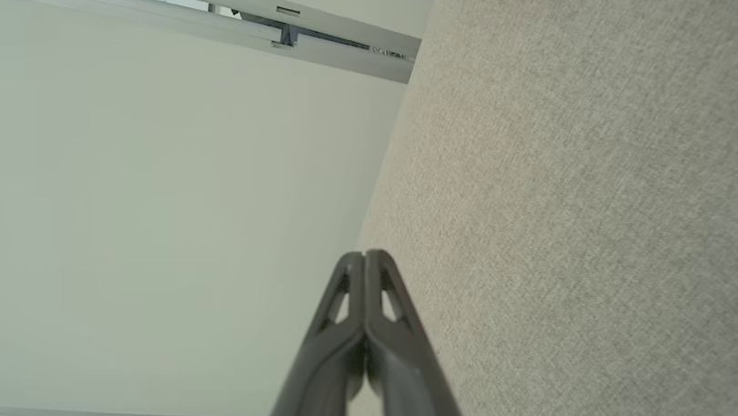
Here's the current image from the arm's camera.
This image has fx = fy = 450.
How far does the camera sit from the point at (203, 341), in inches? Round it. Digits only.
40

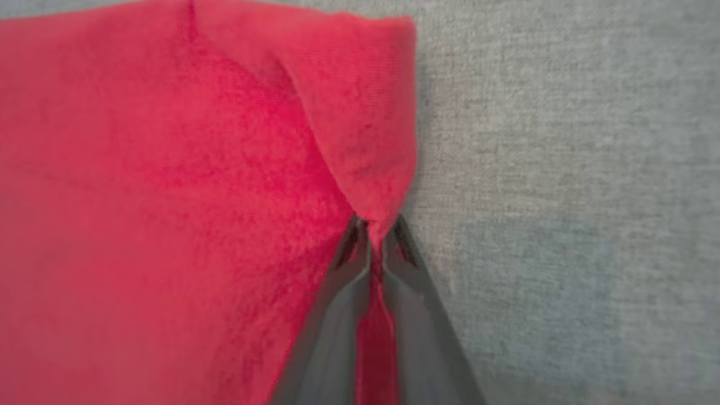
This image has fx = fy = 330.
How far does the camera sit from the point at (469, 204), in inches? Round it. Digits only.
3

